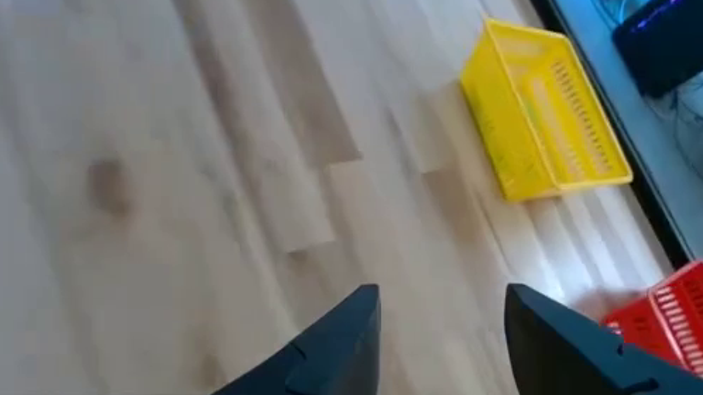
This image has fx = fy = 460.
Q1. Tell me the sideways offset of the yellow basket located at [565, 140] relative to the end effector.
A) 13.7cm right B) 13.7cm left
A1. A)

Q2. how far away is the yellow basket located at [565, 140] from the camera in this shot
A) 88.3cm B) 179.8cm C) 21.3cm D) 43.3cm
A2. D)

